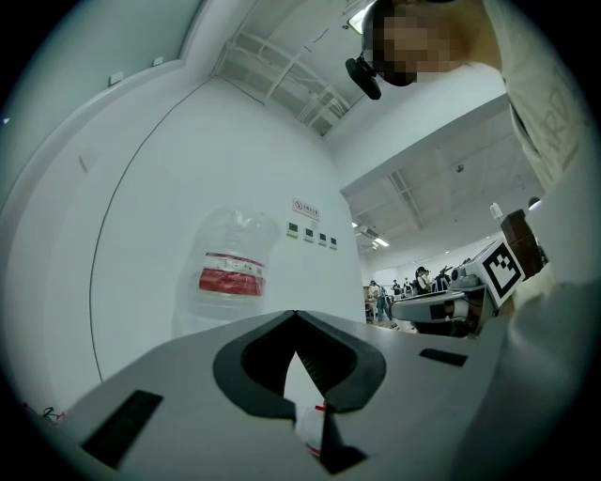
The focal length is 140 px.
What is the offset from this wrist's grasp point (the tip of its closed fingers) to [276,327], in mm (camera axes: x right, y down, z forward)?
(-22, -1, -34)

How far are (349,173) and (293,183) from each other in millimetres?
854

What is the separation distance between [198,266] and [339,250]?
3.394 feet

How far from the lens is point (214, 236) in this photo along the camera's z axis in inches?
14.82

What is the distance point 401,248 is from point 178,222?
7247mm

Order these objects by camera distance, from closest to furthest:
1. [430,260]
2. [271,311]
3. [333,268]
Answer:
[271,311] → [333,268] → [430,260]

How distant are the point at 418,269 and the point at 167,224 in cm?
470.7

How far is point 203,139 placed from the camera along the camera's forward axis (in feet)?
2.19

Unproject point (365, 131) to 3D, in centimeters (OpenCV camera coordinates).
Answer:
(84.3, -137.4, 145.3)

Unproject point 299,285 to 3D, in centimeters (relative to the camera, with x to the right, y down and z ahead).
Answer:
(-0.3, 26.6, 80.1)

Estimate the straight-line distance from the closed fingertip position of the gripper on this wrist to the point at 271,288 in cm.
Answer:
62.9

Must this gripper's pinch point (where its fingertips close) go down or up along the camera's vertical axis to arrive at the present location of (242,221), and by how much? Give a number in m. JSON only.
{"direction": "up", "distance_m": 0.110}

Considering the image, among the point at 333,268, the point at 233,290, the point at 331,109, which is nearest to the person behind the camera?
the point at 233,290

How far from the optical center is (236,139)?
83.9cm

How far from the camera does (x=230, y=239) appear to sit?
1.260ft

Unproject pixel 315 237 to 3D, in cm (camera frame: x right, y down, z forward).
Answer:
(11.2, -1.7, 102.2)

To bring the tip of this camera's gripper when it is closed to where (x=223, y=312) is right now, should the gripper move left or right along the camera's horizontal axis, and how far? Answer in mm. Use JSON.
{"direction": "left", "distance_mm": 200}

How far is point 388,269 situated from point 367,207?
3.81m

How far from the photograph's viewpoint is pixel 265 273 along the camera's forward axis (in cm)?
47.2

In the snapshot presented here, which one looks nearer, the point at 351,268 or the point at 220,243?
the point at 220,243

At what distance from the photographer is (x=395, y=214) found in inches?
166.09

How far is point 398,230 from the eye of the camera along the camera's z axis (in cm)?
522.7

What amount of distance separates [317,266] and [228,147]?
99.3cm

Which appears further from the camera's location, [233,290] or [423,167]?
[423,167]

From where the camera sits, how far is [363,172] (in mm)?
1362

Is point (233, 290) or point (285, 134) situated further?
point (285, 134)

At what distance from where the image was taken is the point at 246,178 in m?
0.80
